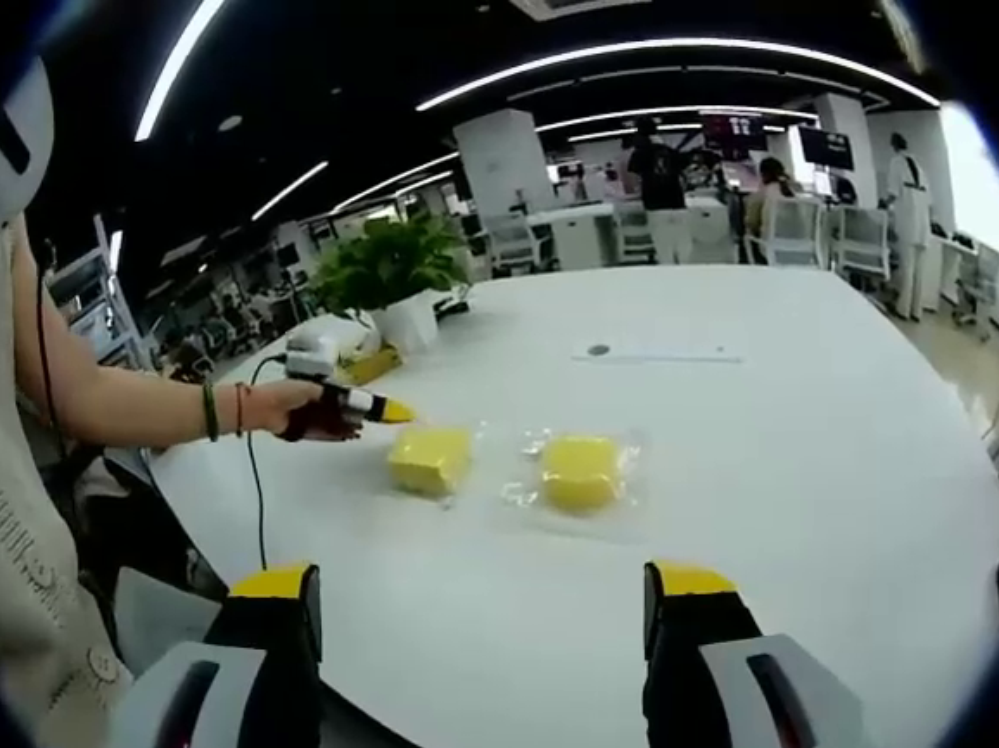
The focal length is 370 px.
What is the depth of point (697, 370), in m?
0.475
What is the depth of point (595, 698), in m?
0.187
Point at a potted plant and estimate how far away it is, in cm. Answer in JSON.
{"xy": [384, 272], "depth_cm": 65.6}
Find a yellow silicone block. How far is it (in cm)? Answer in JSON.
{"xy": [579, 479], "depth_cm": 33.1}
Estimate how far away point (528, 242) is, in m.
3.235
